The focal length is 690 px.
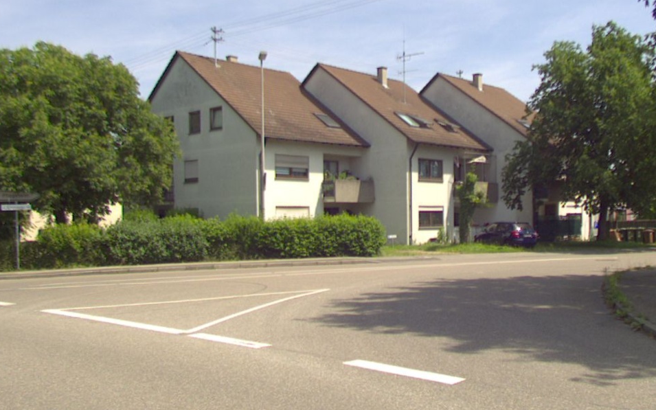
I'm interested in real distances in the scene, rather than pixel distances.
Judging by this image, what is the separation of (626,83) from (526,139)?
10260 mm

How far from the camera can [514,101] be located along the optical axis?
51236mm

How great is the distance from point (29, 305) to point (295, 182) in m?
23.8

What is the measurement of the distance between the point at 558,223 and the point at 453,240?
6509 mm

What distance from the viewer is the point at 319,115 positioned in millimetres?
42210

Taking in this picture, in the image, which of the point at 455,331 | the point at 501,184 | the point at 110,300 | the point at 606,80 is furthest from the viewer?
the point at 501,184

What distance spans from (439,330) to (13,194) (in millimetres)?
21702

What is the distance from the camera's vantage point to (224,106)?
37550 millimetres

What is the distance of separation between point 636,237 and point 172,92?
31.0 meters

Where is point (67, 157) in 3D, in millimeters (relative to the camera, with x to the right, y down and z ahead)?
(-10020, -1773, 27000)

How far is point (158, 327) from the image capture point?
1042 cm

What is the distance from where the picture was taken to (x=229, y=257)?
2800cm

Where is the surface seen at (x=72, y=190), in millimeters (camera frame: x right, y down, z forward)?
(-9875, -528, 27001)

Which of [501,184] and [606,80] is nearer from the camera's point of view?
[606,80]

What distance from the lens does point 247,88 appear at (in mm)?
40750

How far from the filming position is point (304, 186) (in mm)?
38029

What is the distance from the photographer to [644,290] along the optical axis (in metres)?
12.4

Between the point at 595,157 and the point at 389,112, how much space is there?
40.4ft

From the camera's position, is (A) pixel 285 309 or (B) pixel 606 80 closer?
(A) pixel 285 309

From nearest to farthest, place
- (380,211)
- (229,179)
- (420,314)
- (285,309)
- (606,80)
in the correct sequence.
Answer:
1. (420,314)
2. (285,309)
3. (606,80)
4. (229,179)
5. (380,211)

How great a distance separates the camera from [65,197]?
98.5ft

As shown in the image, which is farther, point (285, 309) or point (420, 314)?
point (285, 309)

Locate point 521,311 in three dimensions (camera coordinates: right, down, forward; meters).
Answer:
(3.17, 1.69, 11.06)
